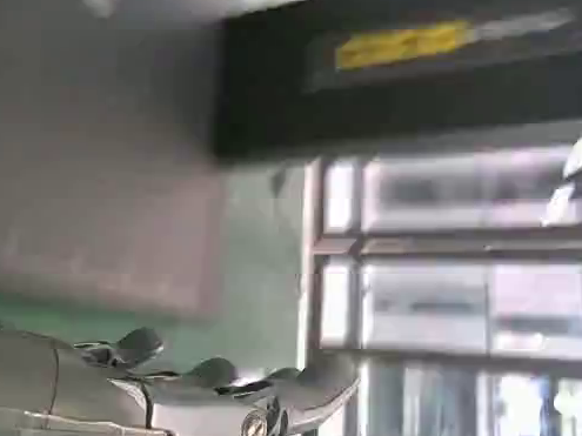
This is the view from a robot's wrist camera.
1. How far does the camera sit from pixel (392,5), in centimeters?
Pixel (392,5) lies at roughly 40.5 centimeters from the camera.
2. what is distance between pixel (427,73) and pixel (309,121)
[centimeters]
As the crow flies, pixel (427,73) to pixel (309,121) is 9.0 centimeters.
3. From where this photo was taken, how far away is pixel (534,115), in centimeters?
Seen from the camera, pixel (534,115) lies at a depth of 36.3 centimeters.
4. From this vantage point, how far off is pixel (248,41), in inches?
The estimated depth of pixel (248,41) from the camera is 17.0 inches.
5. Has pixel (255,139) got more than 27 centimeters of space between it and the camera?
yes
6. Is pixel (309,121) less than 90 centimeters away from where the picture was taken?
yes
